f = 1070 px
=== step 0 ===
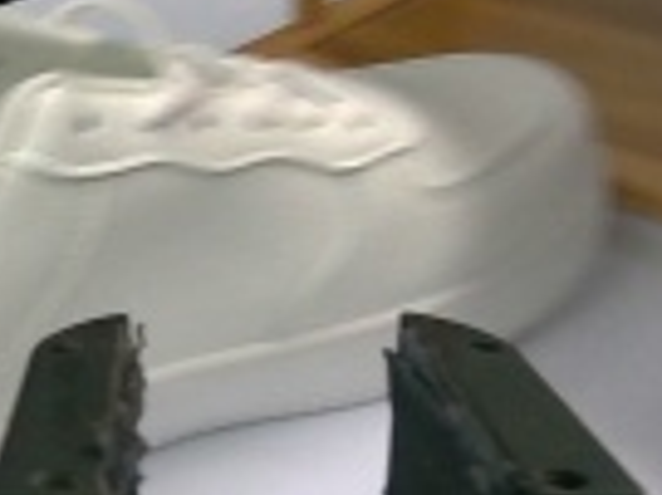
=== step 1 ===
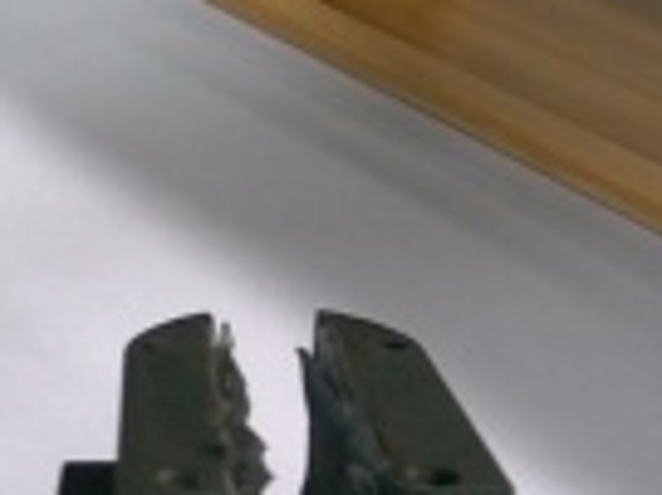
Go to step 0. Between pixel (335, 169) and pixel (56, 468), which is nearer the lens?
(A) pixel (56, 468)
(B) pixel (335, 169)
A
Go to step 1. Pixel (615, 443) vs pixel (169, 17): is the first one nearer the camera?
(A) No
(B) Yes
B
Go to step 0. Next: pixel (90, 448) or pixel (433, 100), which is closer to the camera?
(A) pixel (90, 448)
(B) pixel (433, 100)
A
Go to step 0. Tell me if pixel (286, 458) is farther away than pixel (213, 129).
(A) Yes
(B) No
A
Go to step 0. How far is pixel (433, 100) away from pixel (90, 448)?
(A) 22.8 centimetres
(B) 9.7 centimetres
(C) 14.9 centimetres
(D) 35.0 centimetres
A
